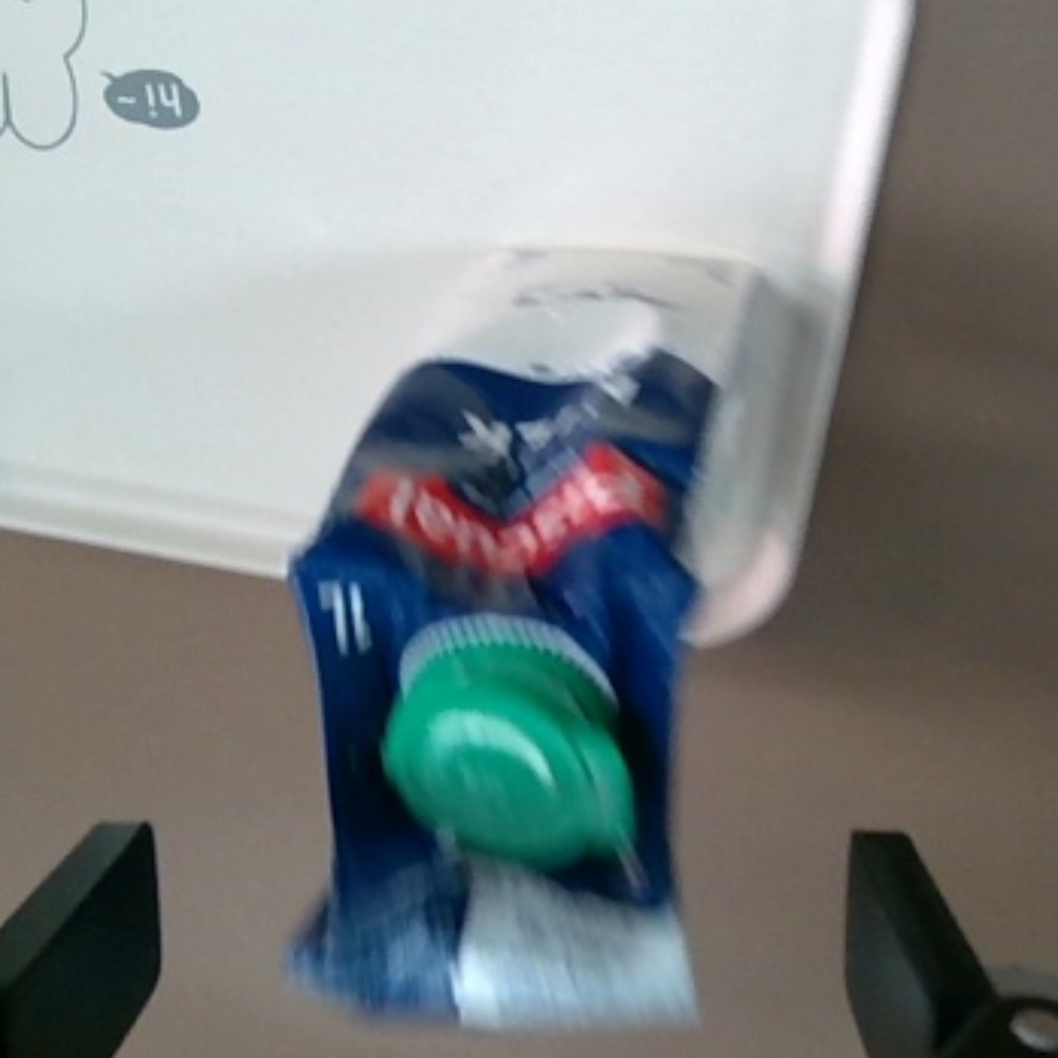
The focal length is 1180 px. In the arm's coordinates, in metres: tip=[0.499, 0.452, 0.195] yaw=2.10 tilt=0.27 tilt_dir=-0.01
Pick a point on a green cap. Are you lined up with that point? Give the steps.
Green cap: at (501, 750)
Spot straight below the gripper: (515, 862)
Offset right in the picture ≈ 0.001 m
Offset up in the picture ≈ 0.023 m
Picture right, in the arm's axes = (cos(yaw), sin(yaw)) = (cos(2.10), sin(2.10)) = (-0.505, 0.863)
Picture up, in the arm's axes = (-sin(yaw), cos(yaw)) = (-0.863, -0.505)
Move = offset right · picture right + offset up · picture up = 0.001 · (-0.505, 0.863) + 0.023 · (-0.863, -0.505) = (-0.020, -0.011) m
Target = tip + move = (0.499, 0.452) + (-0.020, -0.011) = (0.479, 0.441) m
Distance to move = √((-0.020)² + (-0.011)²) = 0.023 m
Lined up (within 0.02 m)? 0.023 ≥ 0.02, so no
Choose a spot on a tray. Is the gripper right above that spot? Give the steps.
Tray: at (183, 83)
Spot straight below the gripper: (515, 862)
Offset right in the picture ≈ -0.132 m
Offset up in the picture ≈ 0.093 m
Picture right, in the arm's axes = (cos(yaw), sin(yaw)) = (cos(2.10), sin(2.10)) = (-0.505, 0.863)
Picture up, in the arm's axes = (-sin(yaw), cos(yaw)) = (-0.863, -0.505)
Move = offset right · picture right + offset up · picture up = -0.132 · (-0.505, 0.863) + 0.093 · (-0.863, -0.505) = (-0.014, -0.161) m
Target = tip + move = (0.499, 0.452) + (-0.014, -0.161) = (0.485, 0.291) m
Distance to move = √((-0.014)² + (-0.161)²) = 0.162 m
Lined up (within 0.02 m)? 0.162 ≥ 0.02, so no
